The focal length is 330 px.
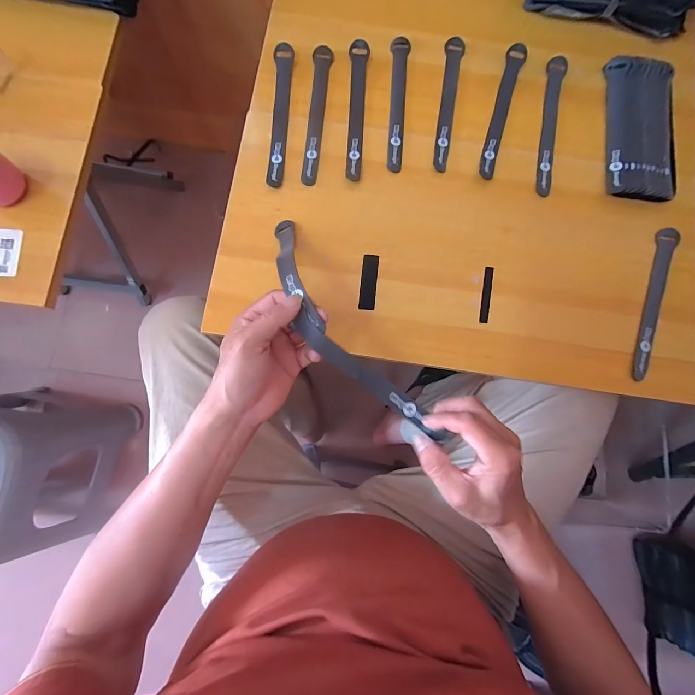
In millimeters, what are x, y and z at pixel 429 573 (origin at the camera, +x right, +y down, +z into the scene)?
(78, 216, 314)

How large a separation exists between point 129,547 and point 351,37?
64.0cm

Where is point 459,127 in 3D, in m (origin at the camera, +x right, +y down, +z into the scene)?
(0.147, -0.289, 0.432)

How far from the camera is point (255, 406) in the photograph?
0.30 metres

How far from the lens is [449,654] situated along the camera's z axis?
0.25 m

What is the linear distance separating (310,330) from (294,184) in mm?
225

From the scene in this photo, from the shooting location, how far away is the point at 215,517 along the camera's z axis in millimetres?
383

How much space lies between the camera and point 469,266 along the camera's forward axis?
407 mm

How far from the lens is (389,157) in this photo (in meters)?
0.42

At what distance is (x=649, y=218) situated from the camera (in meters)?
0.42

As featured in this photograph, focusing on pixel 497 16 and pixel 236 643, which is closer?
pixel 236 643

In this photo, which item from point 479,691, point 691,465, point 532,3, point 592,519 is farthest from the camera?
point 592,519

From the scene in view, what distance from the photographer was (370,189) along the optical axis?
0.42 m

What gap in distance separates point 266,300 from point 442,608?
0.31m

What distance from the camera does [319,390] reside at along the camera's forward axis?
2.812 feet

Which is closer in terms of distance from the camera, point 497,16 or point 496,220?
point 496,220

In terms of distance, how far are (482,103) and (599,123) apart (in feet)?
0.52

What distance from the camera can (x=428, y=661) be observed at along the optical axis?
0.782 feet

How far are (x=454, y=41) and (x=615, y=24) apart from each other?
0.21 meters

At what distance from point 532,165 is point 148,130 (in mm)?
1048

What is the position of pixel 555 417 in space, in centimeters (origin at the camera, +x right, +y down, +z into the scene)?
(26.7, 9.0, 42.4)

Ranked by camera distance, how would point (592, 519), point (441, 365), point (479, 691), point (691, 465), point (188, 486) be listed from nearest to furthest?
1. point (479, 691)
2. point (188, 486)
3. point (441, 365)
4. point (691, 465)
5. point (592, 519)
